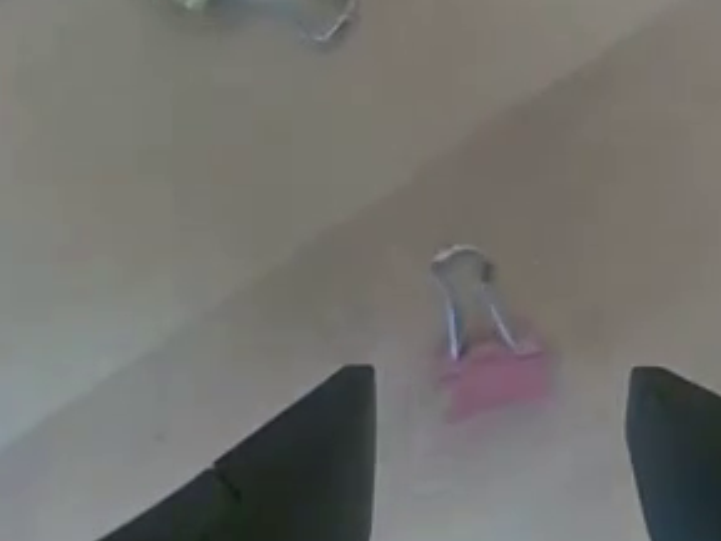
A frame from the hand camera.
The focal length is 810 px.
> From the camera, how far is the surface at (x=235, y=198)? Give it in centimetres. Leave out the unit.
10.9
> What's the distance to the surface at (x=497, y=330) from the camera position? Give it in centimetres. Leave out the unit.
11.7
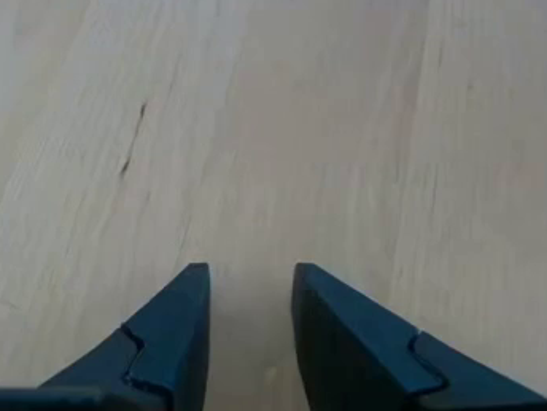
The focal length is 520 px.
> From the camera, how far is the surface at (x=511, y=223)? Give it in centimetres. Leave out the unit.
12.5
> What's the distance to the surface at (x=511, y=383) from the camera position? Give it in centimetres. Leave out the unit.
6.7
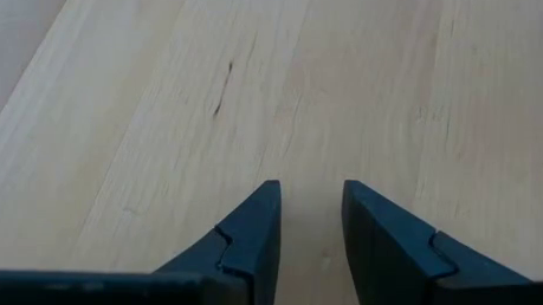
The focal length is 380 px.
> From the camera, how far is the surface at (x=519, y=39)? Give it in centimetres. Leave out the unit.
12.9
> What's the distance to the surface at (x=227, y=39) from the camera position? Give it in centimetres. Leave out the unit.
13.4
